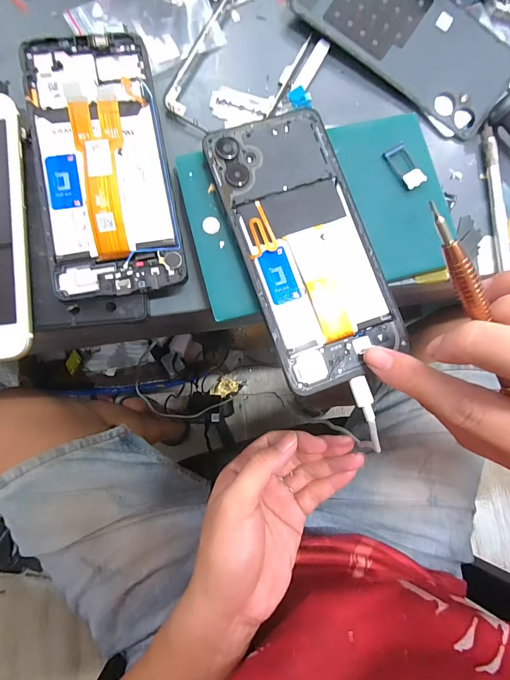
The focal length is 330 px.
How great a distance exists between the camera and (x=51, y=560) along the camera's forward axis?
0.372 metres

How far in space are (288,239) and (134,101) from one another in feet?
0.416

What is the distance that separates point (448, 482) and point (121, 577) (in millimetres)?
400

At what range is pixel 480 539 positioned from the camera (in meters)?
0.931

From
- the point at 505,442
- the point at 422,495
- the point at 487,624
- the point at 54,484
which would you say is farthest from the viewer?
the point at 422,495

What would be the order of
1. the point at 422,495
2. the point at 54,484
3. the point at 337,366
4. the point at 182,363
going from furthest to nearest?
the point at 182,363, the point at 422,495, the point at 54,484, the point at 337,366

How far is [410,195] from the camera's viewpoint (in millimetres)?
215

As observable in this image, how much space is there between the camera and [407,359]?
0.174 m

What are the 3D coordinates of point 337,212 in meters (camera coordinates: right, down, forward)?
(0.050, -0.078, 0.202)

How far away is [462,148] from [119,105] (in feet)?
0.782

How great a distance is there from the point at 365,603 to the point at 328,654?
5.8 centimetres

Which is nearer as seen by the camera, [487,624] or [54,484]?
[487,624]

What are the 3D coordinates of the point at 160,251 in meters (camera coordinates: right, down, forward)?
(-0.055, -0.051, 0.191)

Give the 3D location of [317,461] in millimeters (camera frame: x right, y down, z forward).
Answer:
(53, 102, 278)

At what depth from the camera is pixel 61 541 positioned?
366 mm

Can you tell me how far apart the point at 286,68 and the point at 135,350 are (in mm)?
634

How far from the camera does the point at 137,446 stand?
460 millimetres

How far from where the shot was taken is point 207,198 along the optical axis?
0.203 meters

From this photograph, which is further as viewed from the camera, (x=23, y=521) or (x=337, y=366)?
(x=23, y=521)

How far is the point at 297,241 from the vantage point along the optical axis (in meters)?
0.196

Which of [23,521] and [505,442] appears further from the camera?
[23,521]

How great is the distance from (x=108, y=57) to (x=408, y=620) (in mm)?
461

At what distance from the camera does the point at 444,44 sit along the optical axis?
0.238m
